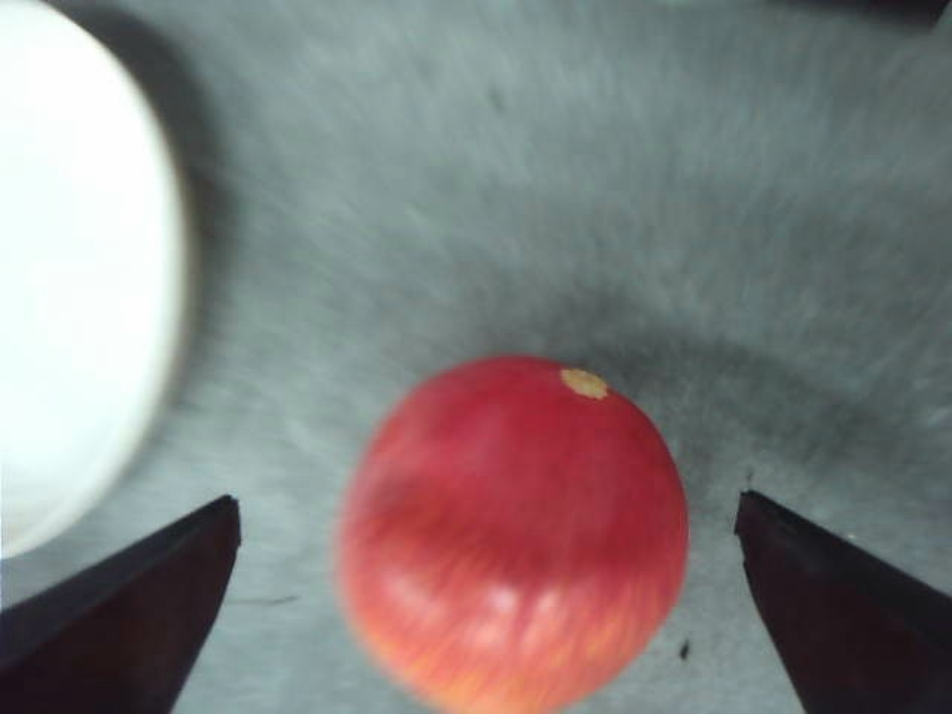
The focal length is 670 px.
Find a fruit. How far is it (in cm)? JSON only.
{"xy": [513, 527], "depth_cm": 12.0}
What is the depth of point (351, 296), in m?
0.213
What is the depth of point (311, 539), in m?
0.218
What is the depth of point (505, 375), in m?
0.146
